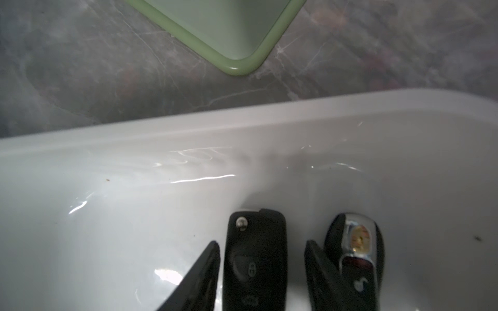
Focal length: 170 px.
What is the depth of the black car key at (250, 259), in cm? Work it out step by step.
True span ≈ 3.2 cm
Edges: (224, 259), (287, 259)
Span in pixels = 287 - 224 = 63 px
Distance from the camera = focal length × true span / span in pixels = 170 × 3.2 / 63 = 8.6 cm
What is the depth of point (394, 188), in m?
0.105
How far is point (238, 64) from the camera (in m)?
0.118
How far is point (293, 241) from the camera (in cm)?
10.5
